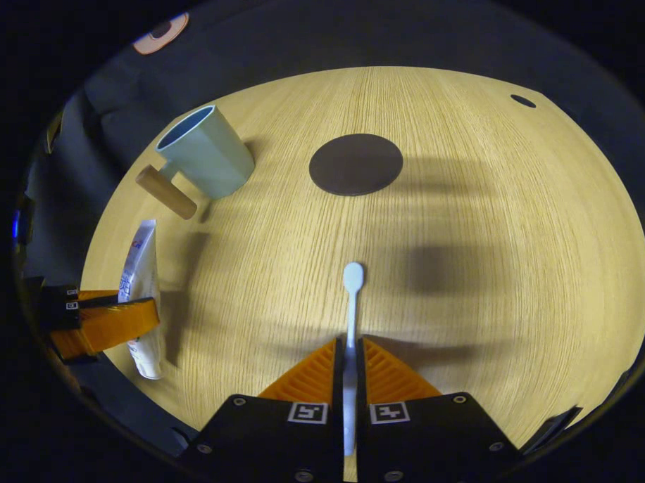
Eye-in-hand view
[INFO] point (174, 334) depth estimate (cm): 16.6
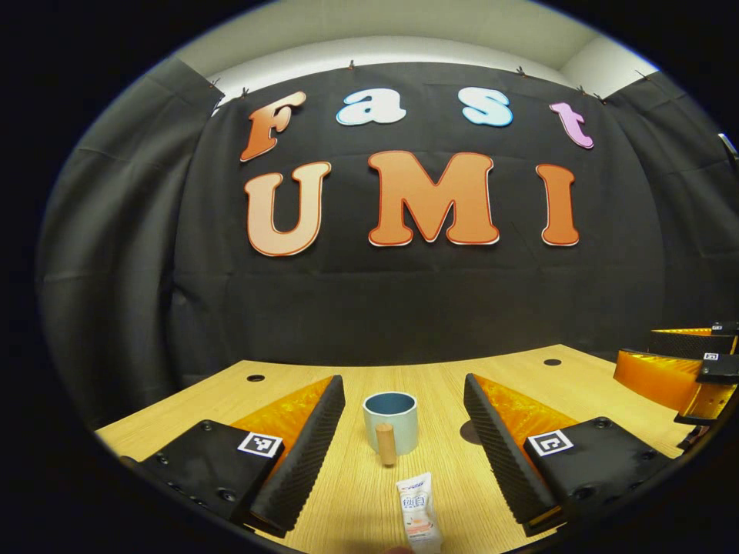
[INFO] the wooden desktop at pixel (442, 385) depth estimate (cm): 51.1
